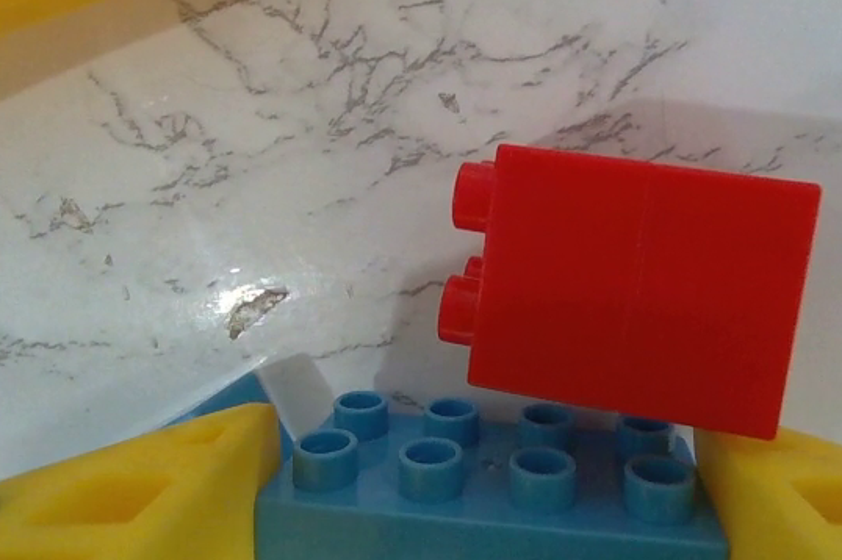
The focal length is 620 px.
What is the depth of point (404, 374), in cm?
11.3
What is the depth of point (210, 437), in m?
0.08
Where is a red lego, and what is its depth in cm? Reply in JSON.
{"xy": [634, 287], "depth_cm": 7.5}
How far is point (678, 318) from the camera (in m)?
0.07
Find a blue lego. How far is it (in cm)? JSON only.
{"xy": [384, 493], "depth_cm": 8.6}
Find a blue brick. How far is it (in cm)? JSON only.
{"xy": [363, 529], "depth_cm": 8.1}
